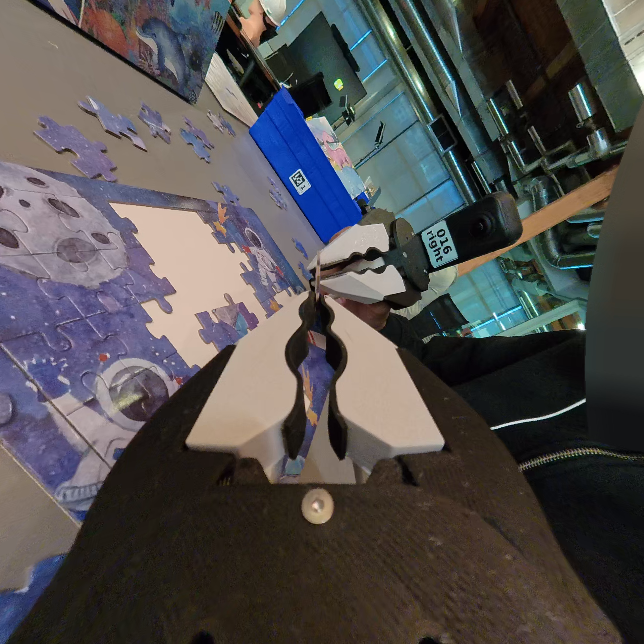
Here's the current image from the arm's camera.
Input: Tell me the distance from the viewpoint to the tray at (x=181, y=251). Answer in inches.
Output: Somewhere near 7.4 inches.
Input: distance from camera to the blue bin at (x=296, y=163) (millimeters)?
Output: Close to 550 millimeters.
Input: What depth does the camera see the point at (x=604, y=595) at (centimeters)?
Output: Around 15.8 centimeters.
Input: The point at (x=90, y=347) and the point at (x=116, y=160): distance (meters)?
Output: approx 0.144 meters
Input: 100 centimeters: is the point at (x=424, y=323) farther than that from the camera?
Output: Yes
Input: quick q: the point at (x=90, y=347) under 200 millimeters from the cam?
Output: Yes
